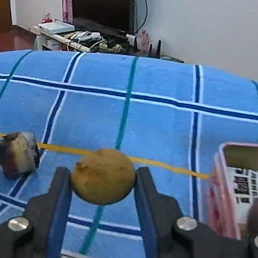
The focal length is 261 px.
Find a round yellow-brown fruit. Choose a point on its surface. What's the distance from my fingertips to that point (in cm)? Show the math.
Where the fingertips would meet: pixel (102, 181), depth ~ 12.9 cm
Round yellow-brown fruit: pixel (104, 176), depth ~ 10.7 cm
Ahead = object depth - fingertip depth = 10.7 - 12.9 = -2.2 cm
Right of the fingertips ~ 0.1 cm
Down from the fingertips ~ -0.9 cm
Straight-line distance = sqrt(ahead**2 + right**2 + down**2) = sqrt((-2.2)**2 + 0.1**2 + (-0.9)**2) = 2.4 cm
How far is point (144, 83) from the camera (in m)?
0.297
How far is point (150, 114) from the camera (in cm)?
28.1
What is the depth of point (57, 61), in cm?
33.5
